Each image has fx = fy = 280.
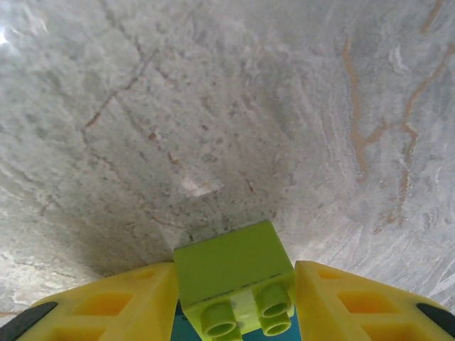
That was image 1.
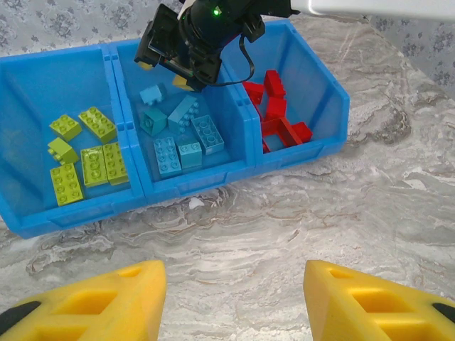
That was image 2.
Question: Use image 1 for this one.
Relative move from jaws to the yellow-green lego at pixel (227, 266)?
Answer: I'd say 2 mm to the left, 13 mm up and 9 mm back.

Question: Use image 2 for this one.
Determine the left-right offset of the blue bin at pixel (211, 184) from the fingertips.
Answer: About 32 mm to the left, I think.

